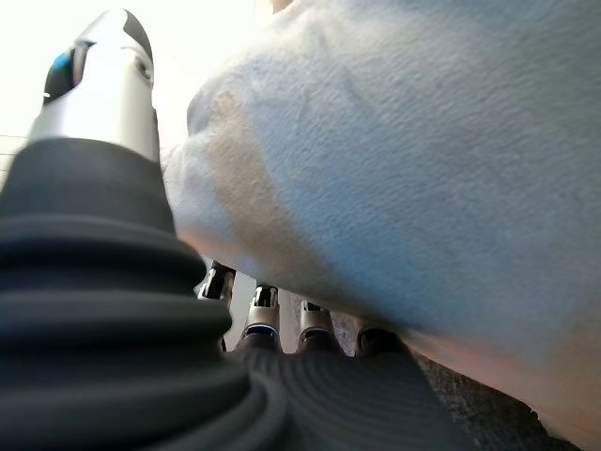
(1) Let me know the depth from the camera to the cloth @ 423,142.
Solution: It's 6 centimeters away.
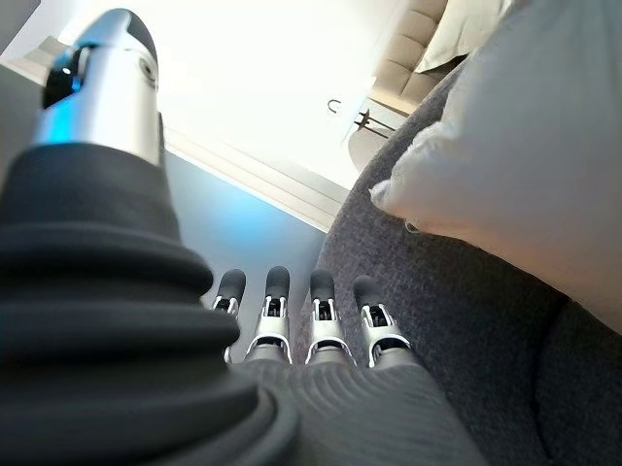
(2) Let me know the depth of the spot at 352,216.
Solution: It's 48 centimeters away.
